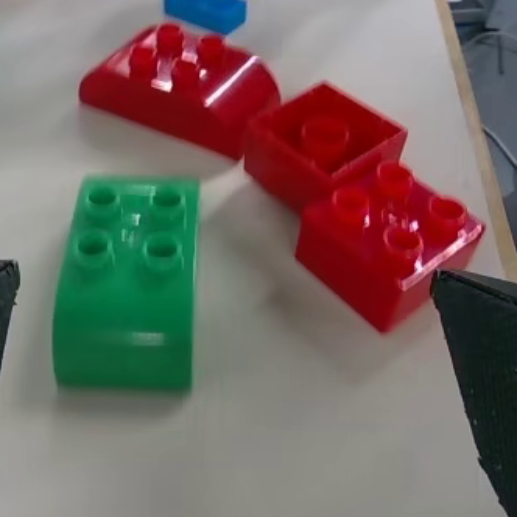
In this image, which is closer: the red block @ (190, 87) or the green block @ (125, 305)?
Out of the red block @ (190, 87) and the green block @ (125, 305), closest to the camera is the green block.
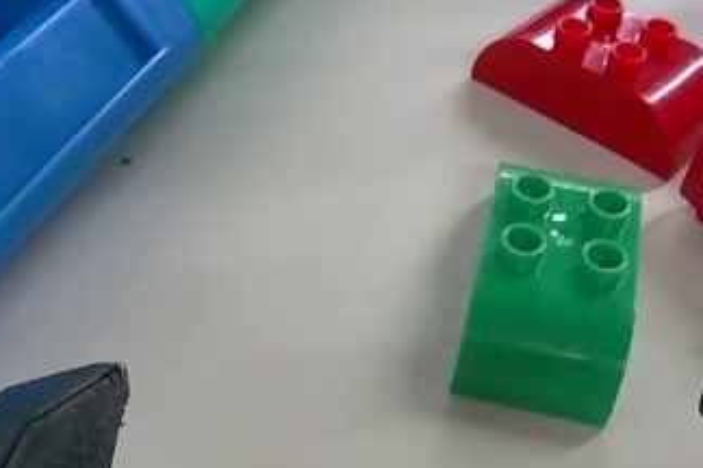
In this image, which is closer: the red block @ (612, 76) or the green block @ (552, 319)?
Out of the red block @ (612, 76) and the green block @ (552, 319), closest to the camera is the green block.
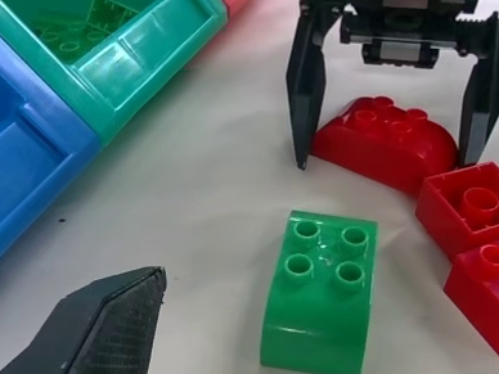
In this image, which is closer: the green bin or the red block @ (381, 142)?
Out of the green bin and the red block @ (381, 142), closest to the camera is the red block.
